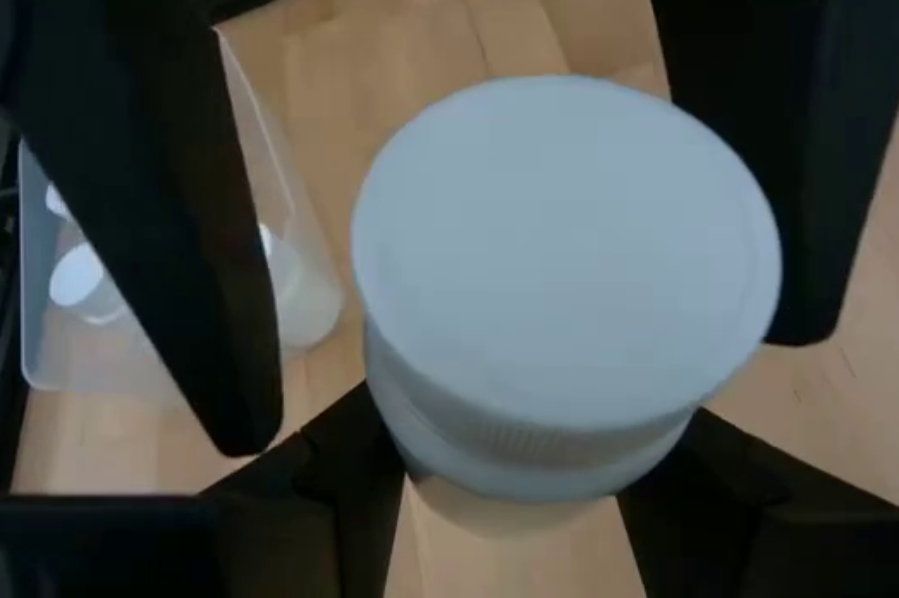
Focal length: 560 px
Not the length, the width: how wide is the white-capped pill bottle at (562, 289)? -> The white-capped pill bottle at (562, 289): about 3.5 centimetres.
how far away is the white-capped pill bottle at (562, 289) from the camera in this shot -> Approximately 4.6 centimetres.
